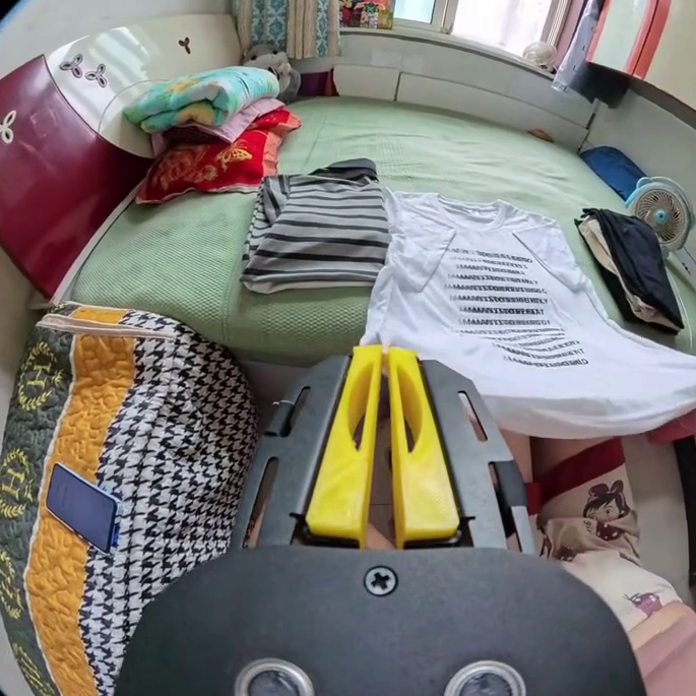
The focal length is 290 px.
The z-distance from the camera to point (478, 556) is 4.6cm.
Along the camera's viewing axis, point (208, 413) is 54.6cm out.
In camera coordinates, point (150, 368) has a depth of 42.9cm.
